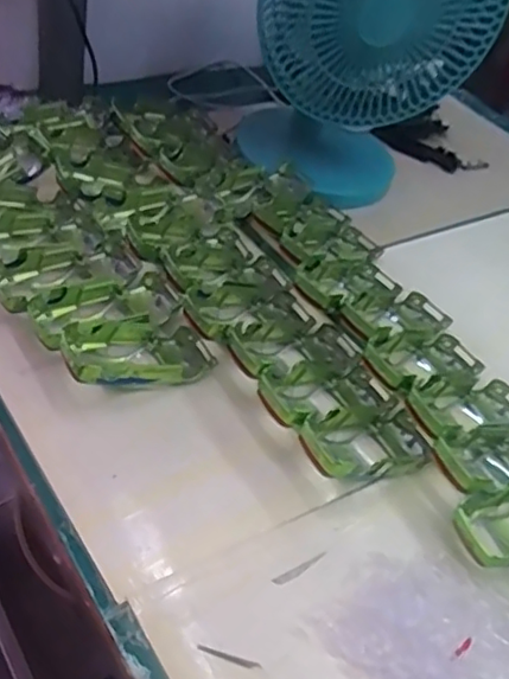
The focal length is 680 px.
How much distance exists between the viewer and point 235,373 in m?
0.583

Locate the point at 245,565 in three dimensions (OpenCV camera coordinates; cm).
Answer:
(-0.7, 15.8, 45.8)

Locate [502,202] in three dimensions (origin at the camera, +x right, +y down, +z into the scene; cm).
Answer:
(30.0, -16.5, 90.3)

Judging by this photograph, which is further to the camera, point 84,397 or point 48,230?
point 48,230

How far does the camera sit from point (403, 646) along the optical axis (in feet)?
1.403

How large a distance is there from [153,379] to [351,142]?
0.491 meters

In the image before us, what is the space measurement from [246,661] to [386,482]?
0.191 m

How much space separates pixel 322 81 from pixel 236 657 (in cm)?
56.8

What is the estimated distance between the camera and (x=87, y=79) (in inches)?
33.75

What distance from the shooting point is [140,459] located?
49.9 cm

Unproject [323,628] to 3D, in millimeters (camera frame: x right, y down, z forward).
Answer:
(45, 190, 434)

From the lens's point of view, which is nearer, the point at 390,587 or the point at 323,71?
the point at 390,587

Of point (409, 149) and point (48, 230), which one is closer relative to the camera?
point (48, 230)

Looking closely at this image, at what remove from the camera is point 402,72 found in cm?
72.5

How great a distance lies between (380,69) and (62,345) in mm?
434

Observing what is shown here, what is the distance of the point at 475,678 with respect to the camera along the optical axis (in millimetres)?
421

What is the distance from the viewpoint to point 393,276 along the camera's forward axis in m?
0.731

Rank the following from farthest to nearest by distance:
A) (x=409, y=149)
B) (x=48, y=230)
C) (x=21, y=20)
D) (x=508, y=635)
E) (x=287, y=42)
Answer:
(x=409, y=149) > (x=21, y=20) > (x=287, y=42) > (x=48, y=230) > (x=508, y=635)

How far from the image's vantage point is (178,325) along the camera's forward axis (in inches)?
23.42

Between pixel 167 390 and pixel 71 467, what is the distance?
4.34 inches

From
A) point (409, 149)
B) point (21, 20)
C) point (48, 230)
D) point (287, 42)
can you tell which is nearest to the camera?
point (48, 230)

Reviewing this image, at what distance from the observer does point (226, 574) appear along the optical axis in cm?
45.0
